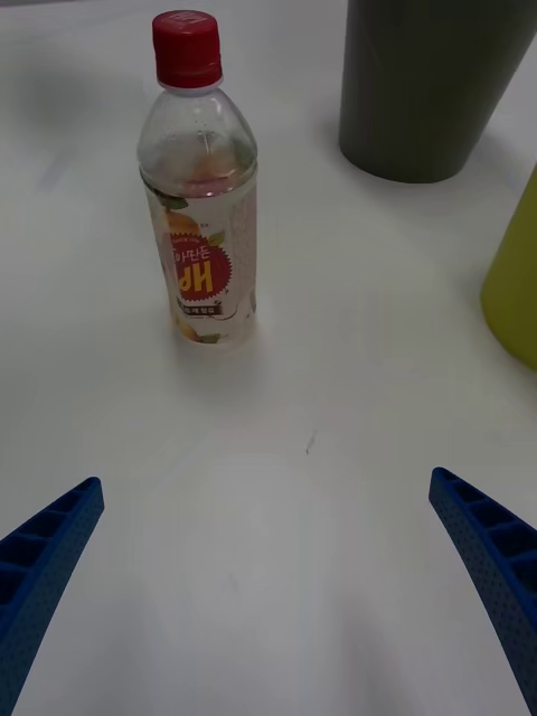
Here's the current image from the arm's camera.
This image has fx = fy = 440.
What's the length of the vector from the spot at (413, 559) to the spot at (205, 612) in millimetres? A rough figure will do. Just the number.

124

Compare the depth of the spot at (37, 348) and the spot at (413, 559); which is closer to the camera?

spot at (413, 559)

How far away does the spot at (205, 612) sit from the point where this was shot in millimetres? A rough figure will do. Just the number.

236

whats closer to the camera the spot at (87, 352) or the spot at (377, 646)

spot at (377, 646)

